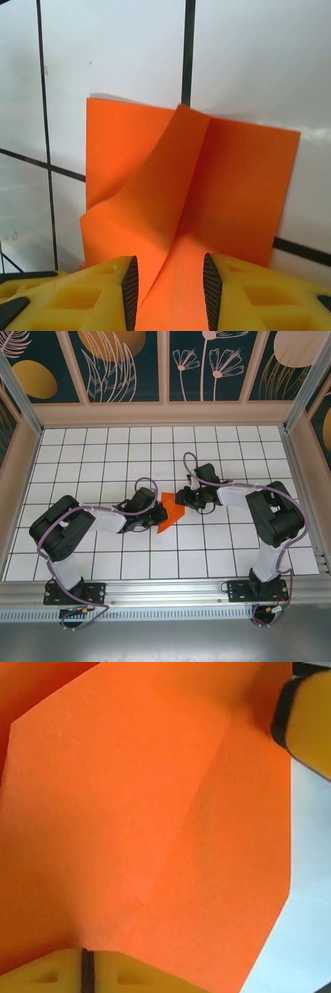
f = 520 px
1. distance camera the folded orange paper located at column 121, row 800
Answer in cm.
The folded orange paper located at column 121, row 800 has a depth from the camera of 9.7 cm.
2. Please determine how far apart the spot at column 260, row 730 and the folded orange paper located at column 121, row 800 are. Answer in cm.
Straight-line distance, the spot at column 260, row 730 to the folded orange paper located at column 121, row 800: 5.1 cm.
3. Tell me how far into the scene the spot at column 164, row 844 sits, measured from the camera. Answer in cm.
The estimated depth of the spot at column 164, row 844 from the camera is 10.9 cm.
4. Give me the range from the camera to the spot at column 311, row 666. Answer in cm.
Seen from the camera, the spot at column 311, row 666 lies at a depth of 15.1 cm.
